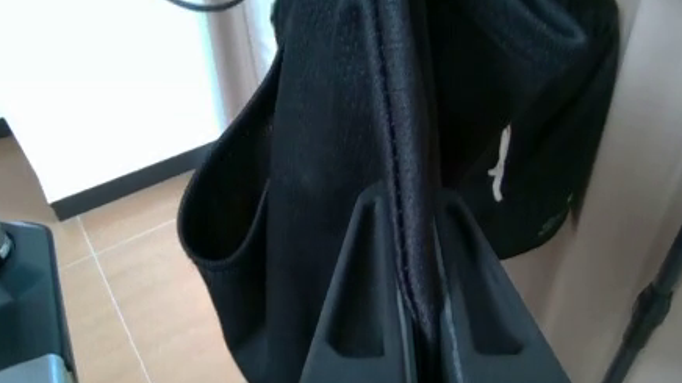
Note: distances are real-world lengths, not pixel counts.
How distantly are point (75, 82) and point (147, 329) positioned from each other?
904mm

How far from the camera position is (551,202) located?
0.827 meters

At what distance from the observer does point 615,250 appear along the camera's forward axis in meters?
0.882

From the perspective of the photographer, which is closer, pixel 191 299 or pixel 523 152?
pixel 523 152

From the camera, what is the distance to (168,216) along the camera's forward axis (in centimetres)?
193.0

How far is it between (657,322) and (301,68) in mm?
600

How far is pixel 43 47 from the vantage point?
5.623ft

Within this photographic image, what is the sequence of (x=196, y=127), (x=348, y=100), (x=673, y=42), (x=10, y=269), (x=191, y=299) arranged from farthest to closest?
(x=196, y=127), (x=191, y=299), (x=673, y=42), (x=10, y=269), (x=348, y=100)

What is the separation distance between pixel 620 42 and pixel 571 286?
0.503 metres

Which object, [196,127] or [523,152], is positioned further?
[196,127]

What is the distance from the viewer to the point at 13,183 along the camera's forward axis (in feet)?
6.950

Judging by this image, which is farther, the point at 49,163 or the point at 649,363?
the point at 49,163

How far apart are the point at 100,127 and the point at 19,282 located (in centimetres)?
154.6

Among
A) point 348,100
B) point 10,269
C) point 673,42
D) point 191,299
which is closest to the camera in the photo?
point 348,100

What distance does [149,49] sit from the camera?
1897 millimetres

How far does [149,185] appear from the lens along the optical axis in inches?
82.75

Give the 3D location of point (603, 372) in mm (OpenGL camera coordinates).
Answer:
(575, -397, -1042)

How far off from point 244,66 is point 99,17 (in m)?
0.495

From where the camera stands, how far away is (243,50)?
74.26 inches

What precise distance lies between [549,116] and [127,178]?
1.750 m

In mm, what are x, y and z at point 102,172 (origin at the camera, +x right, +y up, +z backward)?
(-916, 70, -2008)

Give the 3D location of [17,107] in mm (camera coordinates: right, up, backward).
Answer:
(-1075, 280, -1757)

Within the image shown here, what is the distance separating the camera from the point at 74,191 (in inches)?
78.03
